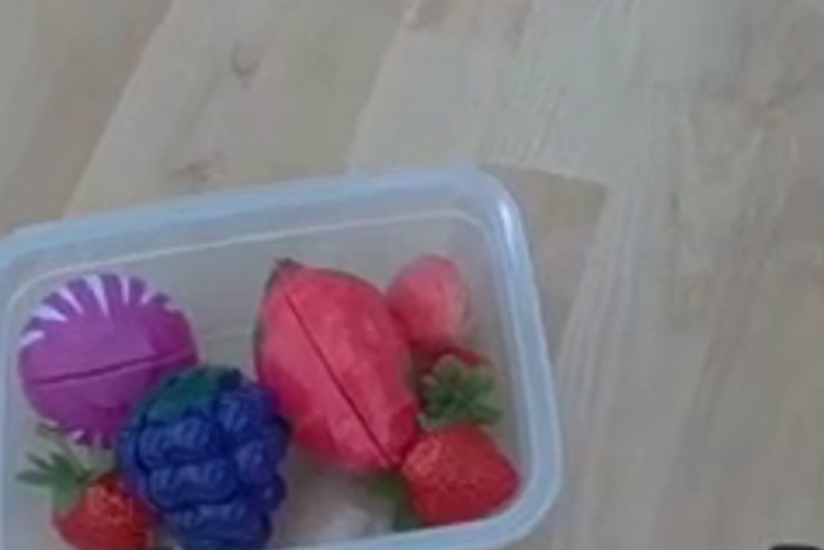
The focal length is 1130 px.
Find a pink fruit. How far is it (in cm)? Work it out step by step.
Position in the image: (109, 342)
Edges: (34, 410), (162, 292)
Size in the image = √((162 - 34)² + (410 - 292)²) = 174 px
Actual size ≈ 5.3 cm
Distance from the camera = focal length · actual size / size in the image = 1130 · 5.3 / 174 = 34.4 cm
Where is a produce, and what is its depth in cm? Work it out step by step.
Position in the image: (203, 433)
Edges: (119, 461), (283, 461)
Size in the image = 283 - 119 = 164 px
Actual size ≈ 4.7 cm
Distance from the camera = focal length · actual size / size in the image = 1130 · 4.7 / 164 = 32.4 cm
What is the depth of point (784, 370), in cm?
36.3
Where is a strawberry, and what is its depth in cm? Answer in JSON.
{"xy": [102, 520], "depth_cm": 33.7}
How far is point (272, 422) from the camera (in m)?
0.329
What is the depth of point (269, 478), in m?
0.324
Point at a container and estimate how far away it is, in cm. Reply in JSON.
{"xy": [356, 224], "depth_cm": 35.7}
